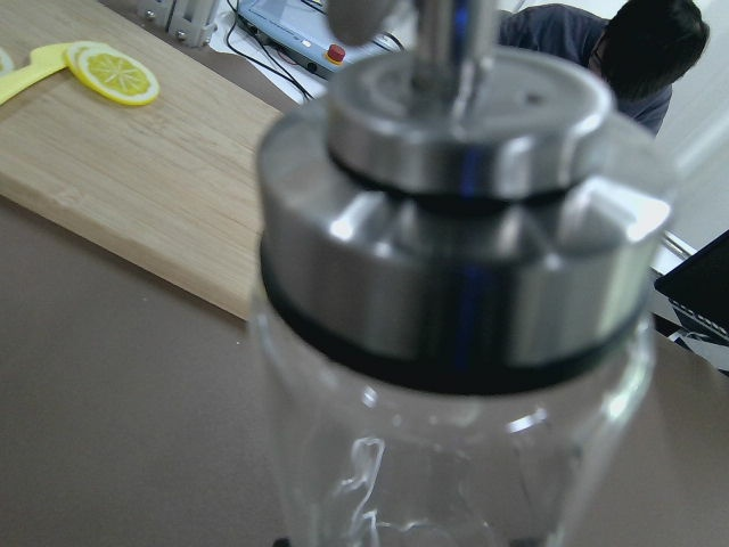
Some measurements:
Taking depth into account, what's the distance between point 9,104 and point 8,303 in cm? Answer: 14.7 centimeters.
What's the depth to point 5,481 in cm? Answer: 22.1 centimeters.
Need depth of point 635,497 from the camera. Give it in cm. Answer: 42.0 centimeters.
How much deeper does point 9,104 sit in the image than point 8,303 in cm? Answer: 6.5 centimeters.
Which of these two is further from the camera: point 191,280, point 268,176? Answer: Point 268,176.
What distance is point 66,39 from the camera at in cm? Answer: 41.0 centimeters.
